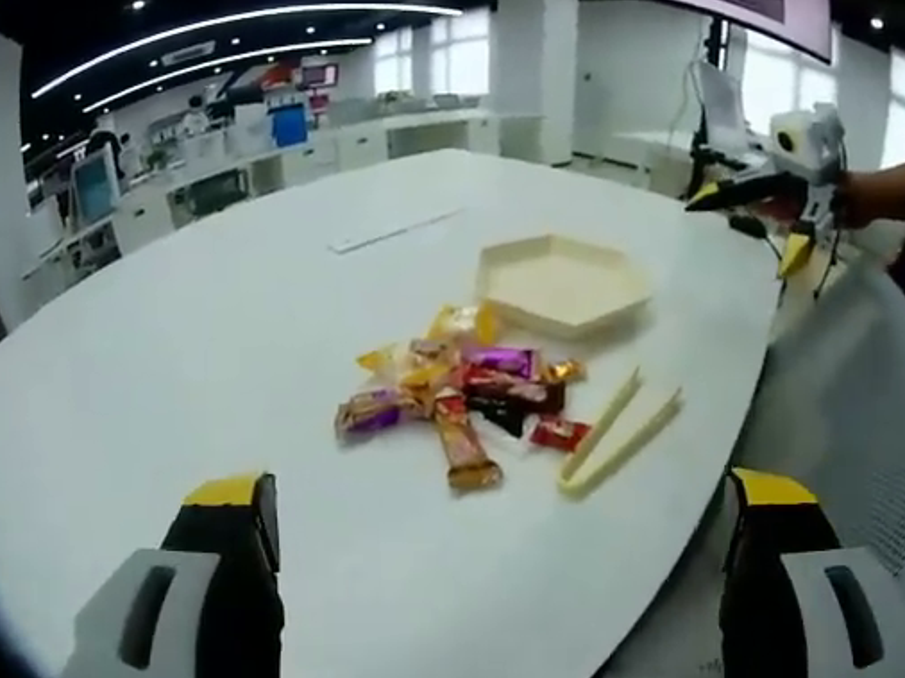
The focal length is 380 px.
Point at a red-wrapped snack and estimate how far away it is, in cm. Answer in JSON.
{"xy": [560, 433], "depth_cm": 26.9}
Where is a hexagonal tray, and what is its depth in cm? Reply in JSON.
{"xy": [564, 287], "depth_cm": 46.6}
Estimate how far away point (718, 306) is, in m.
0.438
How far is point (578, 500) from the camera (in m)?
0.234
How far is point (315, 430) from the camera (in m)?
0.278
